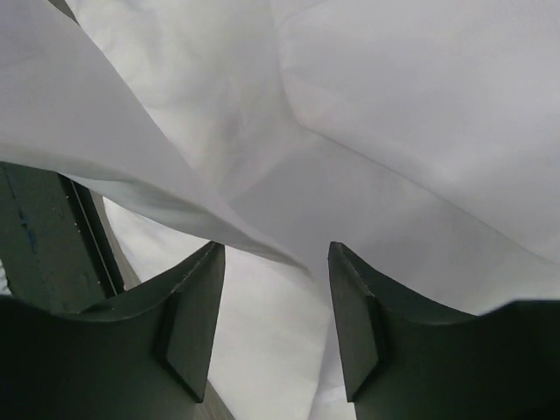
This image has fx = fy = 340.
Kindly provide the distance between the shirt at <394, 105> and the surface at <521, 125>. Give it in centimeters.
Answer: About 8.0 cm
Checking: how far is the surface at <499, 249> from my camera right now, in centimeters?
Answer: About 21.7 cm
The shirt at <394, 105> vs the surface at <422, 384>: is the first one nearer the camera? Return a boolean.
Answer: False
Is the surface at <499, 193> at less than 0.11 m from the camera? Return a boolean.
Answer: False
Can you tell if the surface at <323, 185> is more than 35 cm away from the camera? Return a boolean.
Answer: False
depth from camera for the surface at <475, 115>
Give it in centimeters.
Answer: About 22.3 cm
